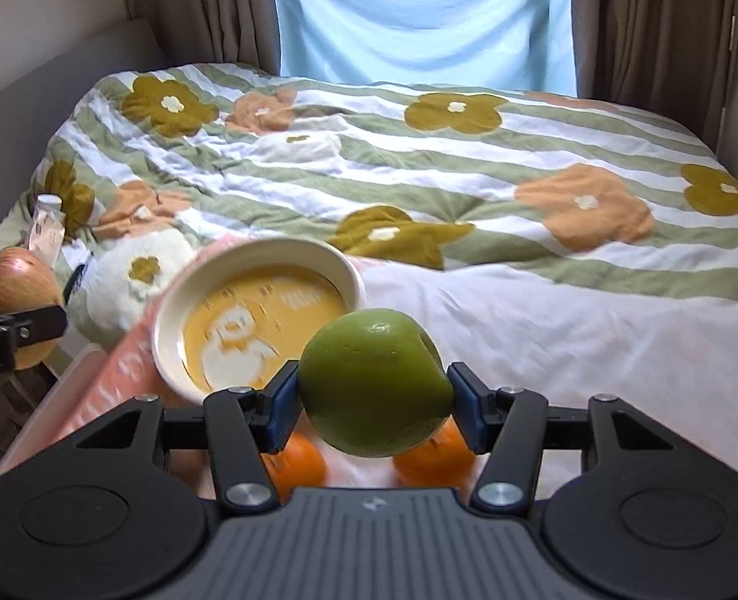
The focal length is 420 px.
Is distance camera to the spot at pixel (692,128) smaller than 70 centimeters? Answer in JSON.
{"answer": false}

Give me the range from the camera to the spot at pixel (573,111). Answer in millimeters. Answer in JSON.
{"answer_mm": 986}

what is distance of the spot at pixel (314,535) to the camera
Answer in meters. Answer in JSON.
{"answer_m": 0.051}

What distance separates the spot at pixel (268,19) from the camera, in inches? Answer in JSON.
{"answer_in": 52.8}

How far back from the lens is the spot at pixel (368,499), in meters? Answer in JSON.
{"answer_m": 0.059}

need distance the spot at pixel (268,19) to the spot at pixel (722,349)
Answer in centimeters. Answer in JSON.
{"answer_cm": 168.1}

